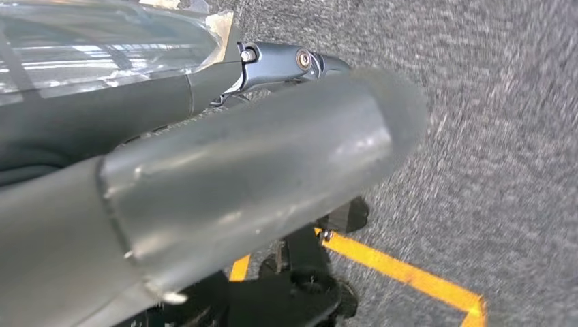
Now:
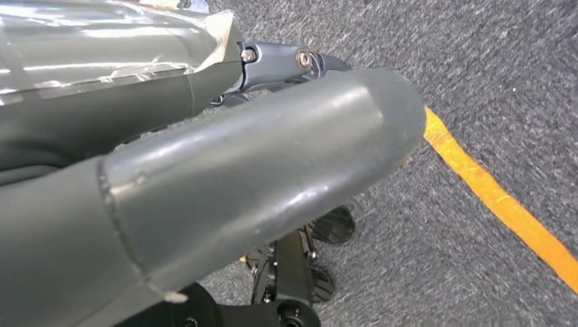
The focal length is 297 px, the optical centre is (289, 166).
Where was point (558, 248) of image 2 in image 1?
out of view
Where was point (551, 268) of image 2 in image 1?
out of view
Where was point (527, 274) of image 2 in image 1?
out of view
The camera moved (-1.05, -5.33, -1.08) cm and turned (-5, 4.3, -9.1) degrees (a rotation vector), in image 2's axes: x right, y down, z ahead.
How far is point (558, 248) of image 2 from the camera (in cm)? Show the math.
In image 1: out of view, so can't triangulate
Depth ~ 40.6 cm
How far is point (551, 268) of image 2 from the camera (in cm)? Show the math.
In image 1: out of view, so can't triangulate
Depth ~ 41.6 cm
